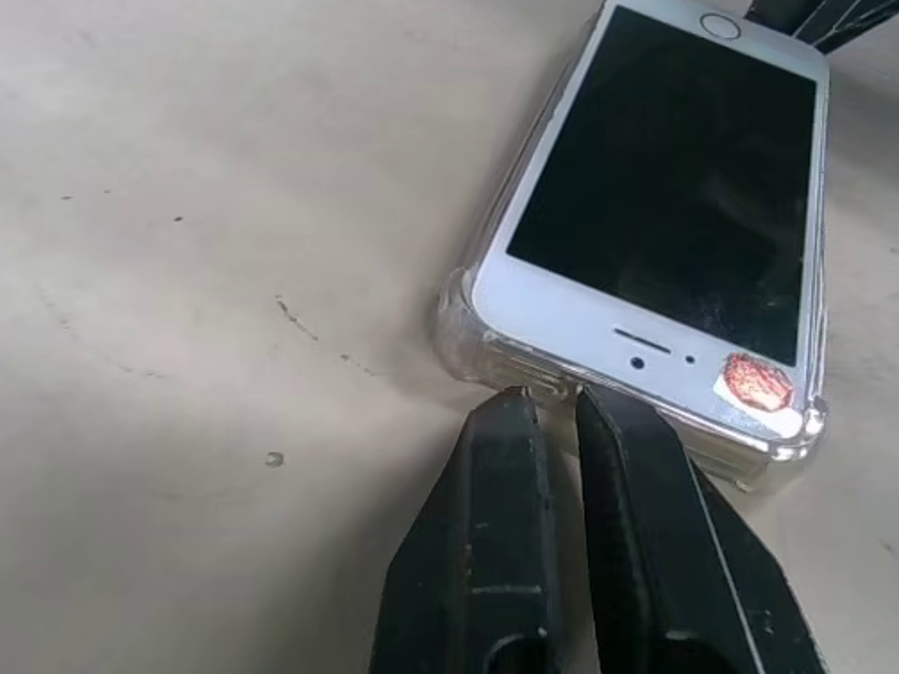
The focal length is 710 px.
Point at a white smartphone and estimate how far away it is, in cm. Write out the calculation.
Pixel: (655, 258)
Endpoints: (531, 147), (821, 259)
Span in pixels = √((821 - 531)² + (259 - 147)²) = 311 px
Real span ≈ 5.6 cm
Distance = focal length · real span / span in pixels = 710 · 5.6 / 311 = 12.8 cm
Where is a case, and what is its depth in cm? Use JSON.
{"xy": [476, 353], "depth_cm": 10.2}
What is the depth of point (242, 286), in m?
0.11
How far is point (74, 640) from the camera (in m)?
0.07
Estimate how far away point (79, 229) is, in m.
0.11
